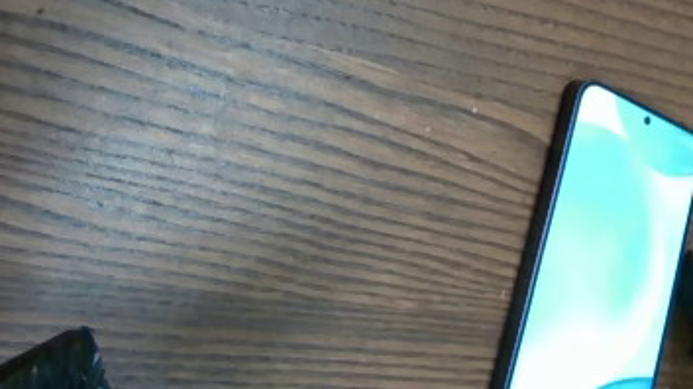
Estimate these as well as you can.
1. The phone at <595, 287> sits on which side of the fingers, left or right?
right
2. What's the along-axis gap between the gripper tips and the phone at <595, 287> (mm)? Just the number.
117
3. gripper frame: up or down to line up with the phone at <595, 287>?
down
